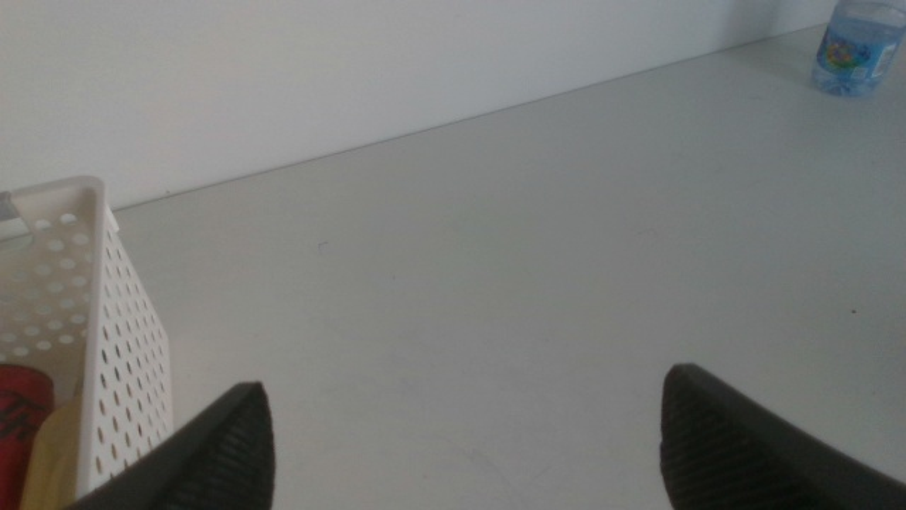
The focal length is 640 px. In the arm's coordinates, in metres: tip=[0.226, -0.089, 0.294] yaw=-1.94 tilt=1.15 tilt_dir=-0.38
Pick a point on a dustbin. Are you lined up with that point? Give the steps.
Dustbin: at (89, 333)
Going straight down, the gripper lands: below the picture
Offset right in the picture ≈ -0.183 m
Offset up in the picture ≈ 0.137 m
Picture right, in the arm's axes = (cos(yaw), sin(yaw)) = (cos(-1.94), sin(-1.94)) = (-0.361, -0.933)
Picture up, in the arm's axes = (-sin(yaw), cos(yaw)) = (0.933, -0.361)
Move = offset right × picture right + offset up × picture up = -0.183 × (-0.361, -0.933) + 0.137 × (0.933, -0.361) = (0.194, 0.121) m
Goal = tip + move = (0.226, -0.089) + (0.194, 0.121) = (0.420, 0.032) m
Distance to move = √(0.194² + 0.121²) = 0.229 m
Lined up (within 0.02 m)? 0.229 ≥ 0.02, so no
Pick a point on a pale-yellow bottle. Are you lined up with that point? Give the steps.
Pale-yellow bottle: at (57, 456)
Going straight down, the gripper lands: below the picture
Offset right in the picture ≈ -0.223 m
Offset up in the picture ≈ 0.112 m
Picture right, in the arm's axes = (cos(yaw), sin(yaw)) = (cos(-1.94), sin(-1.94)) = (-0.361, -0.933)
Picture up, in the arm's axes = (-sin(yaw), cos(yaw)) = (0.933, -0.361)
Move = offset right × picture right + offset up × picture up = -0.223 × (-0.361, -0.933) + 0.112 × (0.933, -0.361) = (0.185, 0.168) m
Goal = tip + move = (0.226, -0.089) + (0.185, 0.168) = (0.411, 0.079) m
Distance to move = √(0.185² + 0.168²) = 0.250 m
Lined up (within 0.02 m)? 0.250 ≥ 0.02, so no
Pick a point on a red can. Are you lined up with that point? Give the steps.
Red can: at (21, 412)
Going straight down, the gripper lands: below the picture
Offset right in the picture ≈ -0.261 m
Offset up in the picture ≈ 0.146 m
Picture right, in the arm's axes = (cos(yaw), sin(yaw)) = (cos(-1.94), sin(-1.94)) = (-0.361, -0.933)
Picture up, in the arm's axes = (-sin(yaw), cos(yaw)) = (0.933, -0.361)
Move = offset right × picture right + offset up × picture up = -0.261 × (-0.361, -0.933) + 0.146 × (0.933, -0.361) = (0.230, 0.191) m
Goal = tip + move = (0.226, -0.089) + (0.230, 0.191) = (0.456, 0.102) m
Distance to move = √(0.230² + 0.191²) = 0.299 m
Lined up (within 0.02 m)? 0.299 ≥ 0.02, so no
